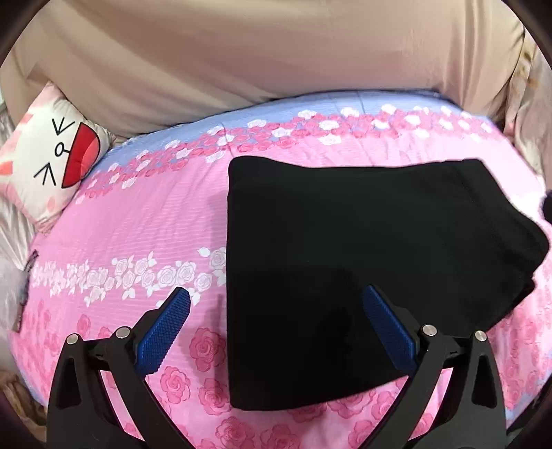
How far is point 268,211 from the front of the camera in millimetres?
173

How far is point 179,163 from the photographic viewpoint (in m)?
0.348

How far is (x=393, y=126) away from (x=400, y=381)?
0.400 m

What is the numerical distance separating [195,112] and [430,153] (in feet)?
1.660

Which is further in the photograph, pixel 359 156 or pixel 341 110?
pixel 341 110

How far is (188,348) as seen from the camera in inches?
6.00

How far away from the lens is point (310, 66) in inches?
12.95

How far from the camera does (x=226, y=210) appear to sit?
250 millimetres

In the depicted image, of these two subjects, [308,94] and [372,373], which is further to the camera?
[308,94]

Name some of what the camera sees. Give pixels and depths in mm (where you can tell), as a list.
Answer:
- pink rose-patterned sheet [137, 225]: 263 mm
- beige cover [276, 51]: 295 mm
- black pants [362, 276]: 131 mm
- cat-face pillow [51, 162]

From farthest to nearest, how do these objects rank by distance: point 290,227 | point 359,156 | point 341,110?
point 341,110 → point 359,156 → point 290,227

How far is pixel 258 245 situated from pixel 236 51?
0.365 m

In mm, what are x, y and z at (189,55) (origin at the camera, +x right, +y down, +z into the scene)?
(-165, -328, 291)

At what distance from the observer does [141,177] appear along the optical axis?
0.350 meters

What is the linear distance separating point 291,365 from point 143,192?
342mm

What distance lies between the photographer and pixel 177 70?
1.063ft

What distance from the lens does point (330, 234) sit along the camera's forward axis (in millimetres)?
153

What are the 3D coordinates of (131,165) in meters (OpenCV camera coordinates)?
(-0.328, -0.135, 0.395)
